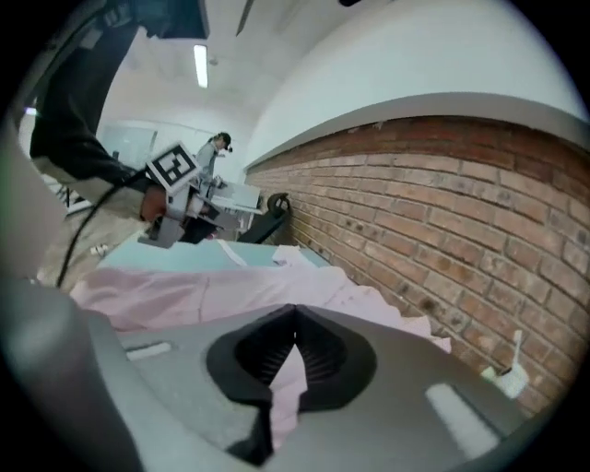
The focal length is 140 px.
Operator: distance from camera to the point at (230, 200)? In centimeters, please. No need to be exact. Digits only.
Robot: 168
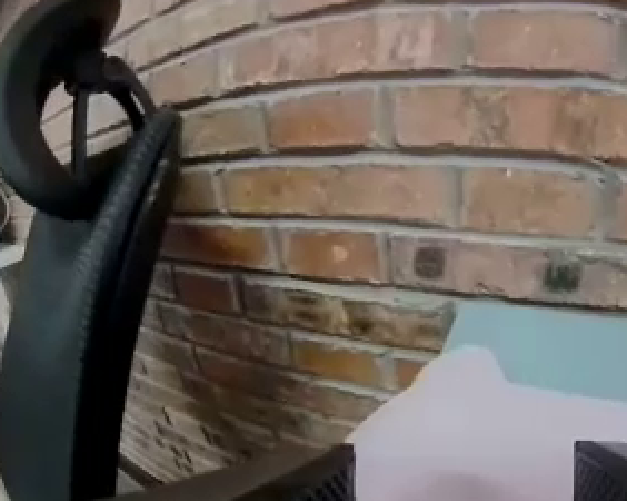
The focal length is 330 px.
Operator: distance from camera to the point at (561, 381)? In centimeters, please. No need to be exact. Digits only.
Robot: 14
